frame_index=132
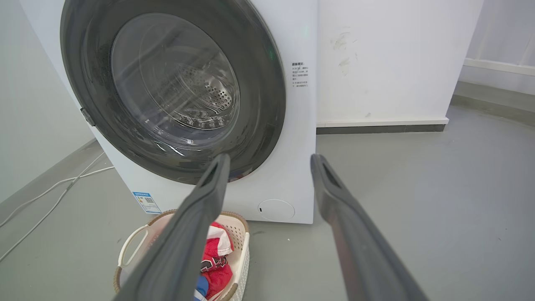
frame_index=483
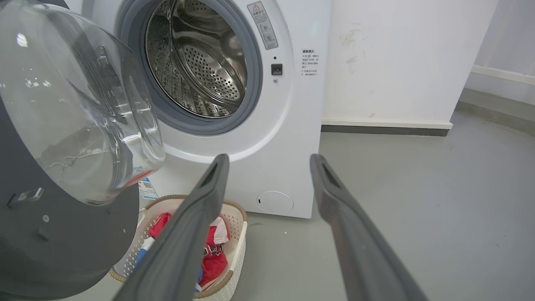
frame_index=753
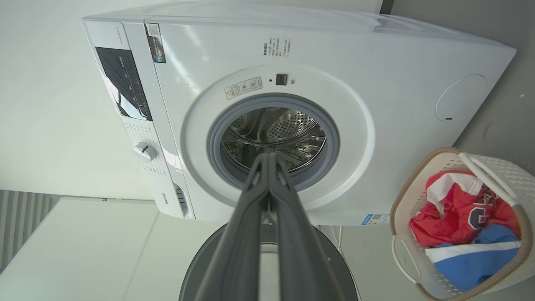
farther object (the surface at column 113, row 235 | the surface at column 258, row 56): surface at column 113, row 235
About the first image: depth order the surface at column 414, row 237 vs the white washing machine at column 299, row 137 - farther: surface at column 414, row 237
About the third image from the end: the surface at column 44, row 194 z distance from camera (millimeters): 972
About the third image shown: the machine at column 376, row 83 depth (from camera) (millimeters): 406
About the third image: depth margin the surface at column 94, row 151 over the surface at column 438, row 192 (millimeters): 860
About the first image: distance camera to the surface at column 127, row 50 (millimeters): 443
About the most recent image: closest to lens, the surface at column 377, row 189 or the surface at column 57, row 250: surface at column 377, row 189
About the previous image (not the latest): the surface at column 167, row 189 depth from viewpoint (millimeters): 691
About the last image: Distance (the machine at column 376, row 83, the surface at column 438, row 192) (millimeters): 295
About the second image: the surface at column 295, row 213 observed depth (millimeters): 644
